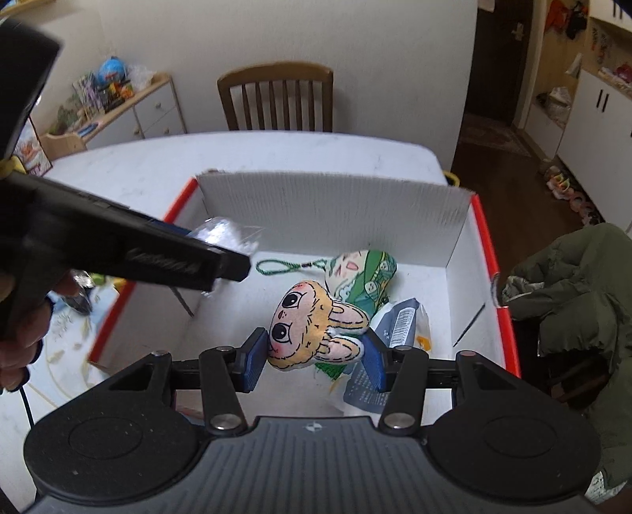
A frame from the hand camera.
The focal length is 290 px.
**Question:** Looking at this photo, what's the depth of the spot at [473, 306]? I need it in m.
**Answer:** 0.218

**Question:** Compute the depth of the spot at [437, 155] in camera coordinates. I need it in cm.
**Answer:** 121.9

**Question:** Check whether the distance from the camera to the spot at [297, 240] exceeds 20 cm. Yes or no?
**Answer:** yes

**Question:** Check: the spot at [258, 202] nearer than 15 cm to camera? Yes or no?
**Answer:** no

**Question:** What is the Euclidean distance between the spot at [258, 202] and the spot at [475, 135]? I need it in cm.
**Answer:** 250.9

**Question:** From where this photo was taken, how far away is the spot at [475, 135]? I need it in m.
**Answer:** 2.078

